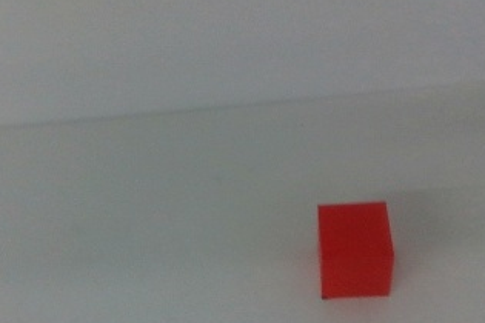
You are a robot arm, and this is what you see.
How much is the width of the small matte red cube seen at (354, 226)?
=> Somewhere near 4.9cm.
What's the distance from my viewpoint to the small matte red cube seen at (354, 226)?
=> It's roughly 49.4cm from the lens.
